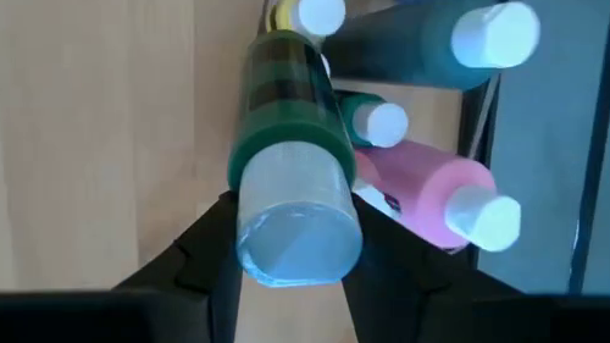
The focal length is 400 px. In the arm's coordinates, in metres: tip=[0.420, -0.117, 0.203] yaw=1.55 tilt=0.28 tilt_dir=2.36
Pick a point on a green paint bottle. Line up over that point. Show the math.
Green paint bottle: pixel (282, 86)
Where the gripper would land: (293, 211)
Gap right in the picture ~ -0.001 m
Gap up in the picture ~ 0.034 m
Picture right, in the arm's axes = (cos(yaw), sin(yaw)) = (cos(1.55), sin(1.55)) = (0.021, 1.000)
Picture up, in the arm's axes = (-sin(yaw), cos(yaw)) = (-1.000, 0.021)
Move = gap right * picture right + gap up * picture up = -0.001 * (0.021, 1.000) + 0.034 * (-1.000, 0.021) = (-0.034, 0.000) m
Target = tip + move = (0.420, -0.117) + (-0.034, 0.000) = (0.386, -0.117) m
Length of the move = sqrt((-0.034)**2 + 0.000**2) = 0.034 m
Lined up before the move (within 0.02 m)? 0.034 >= 0.02, so no
